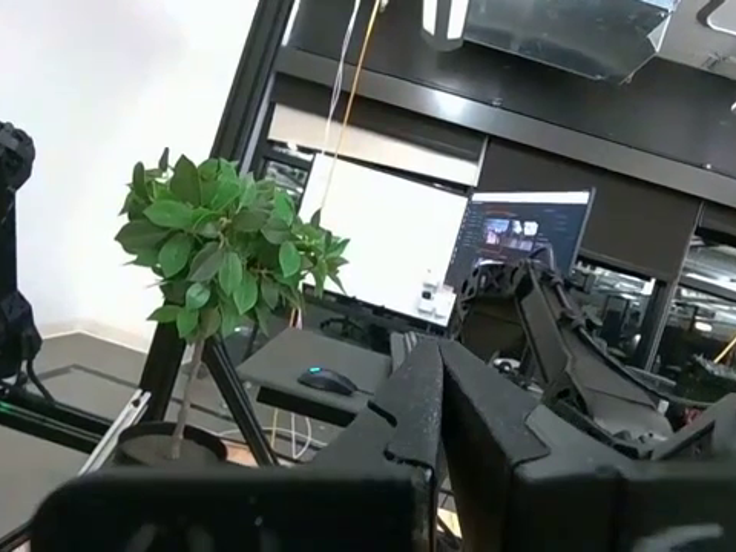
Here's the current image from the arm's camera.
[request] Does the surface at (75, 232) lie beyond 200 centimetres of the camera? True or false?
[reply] true
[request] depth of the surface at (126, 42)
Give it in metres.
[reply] 2.784 metres
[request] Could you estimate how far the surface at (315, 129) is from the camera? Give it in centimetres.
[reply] 373.6 centimetres
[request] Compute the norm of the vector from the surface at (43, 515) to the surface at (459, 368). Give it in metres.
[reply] 0.065 metres
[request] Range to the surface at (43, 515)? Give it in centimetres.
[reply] 3.7 centimetres
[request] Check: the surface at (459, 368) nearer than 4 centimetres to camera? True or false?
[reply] false
